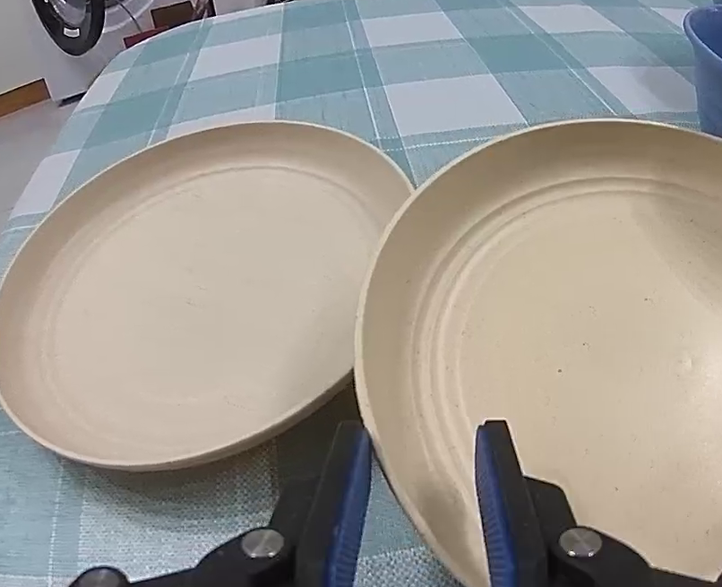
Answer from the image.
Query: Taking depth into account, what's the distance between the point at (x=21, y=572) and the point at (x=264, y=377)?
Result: 12.2 centimetres
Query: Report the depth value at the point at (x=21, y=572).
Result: 15.3 centimetres
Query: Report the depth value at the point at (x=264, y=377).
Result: 19.9 centimetres
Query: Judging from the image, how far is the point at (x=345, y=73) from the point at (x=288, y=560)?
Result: 36.3 centimetres
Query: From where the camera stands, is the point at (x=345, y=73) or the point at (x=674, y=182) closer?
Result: the point at (x=674, y=182)
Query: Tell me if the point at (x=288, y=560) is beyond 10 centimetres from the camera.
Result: no
